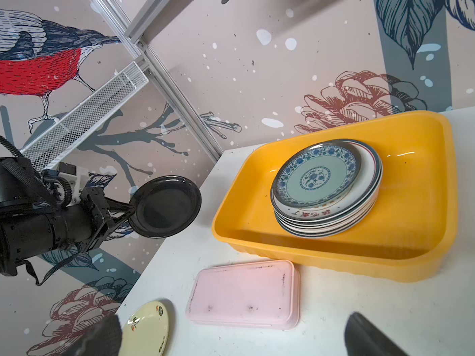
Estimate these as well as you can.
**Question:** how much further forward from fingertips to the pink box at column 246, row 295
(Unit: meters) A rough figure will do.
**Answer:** Roughly 0.19m

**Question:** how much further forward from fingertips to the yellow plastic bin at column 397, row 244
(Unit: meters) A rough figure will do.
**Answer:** Roughly 0.18m

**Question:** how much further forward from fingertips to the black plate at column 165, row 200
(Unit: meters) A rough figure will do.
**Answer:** Roughly 0.37m

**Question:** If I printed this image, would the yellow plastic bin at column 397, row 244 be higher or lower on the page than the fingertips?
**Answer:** Higher

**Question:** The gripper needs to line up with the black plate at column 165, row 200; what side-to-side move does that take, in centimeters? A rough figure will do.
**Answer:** 14cm left

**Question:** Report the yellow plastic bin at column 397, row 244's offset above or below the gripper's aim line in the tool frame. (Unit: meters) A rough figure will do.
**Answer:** 0.10m down

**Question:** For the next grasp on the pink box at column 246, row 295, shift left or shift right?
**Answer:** Right

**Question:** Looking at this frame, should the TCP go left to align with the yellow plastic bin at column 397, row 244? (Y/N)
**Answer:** N

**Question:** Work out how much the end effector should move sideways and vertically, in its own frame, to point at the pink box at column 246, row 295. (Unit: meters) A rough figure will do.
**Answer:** 0.02m right, 0.20m down

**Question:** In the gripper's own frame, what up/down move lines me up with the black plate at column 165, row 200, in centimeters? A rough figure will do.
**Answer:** 14cm down

